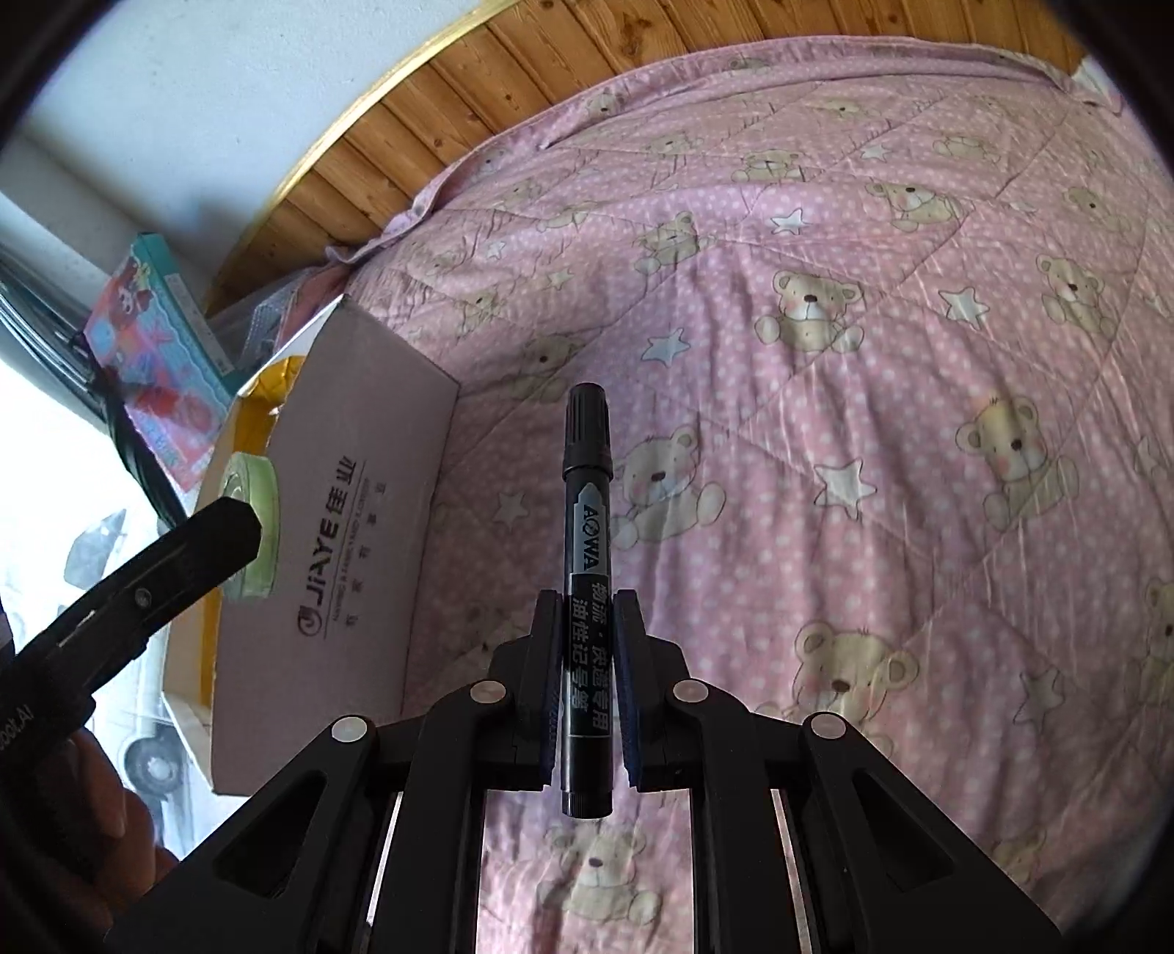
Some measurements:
- Poking the cardboard box @ x=312, y=654 so it moves toward the image's vertical centre line: right or left side?
- left
- To set a cup down right next to the cardboard box @ x=312, y=654, which side of the image should it go on, right or left?
- left
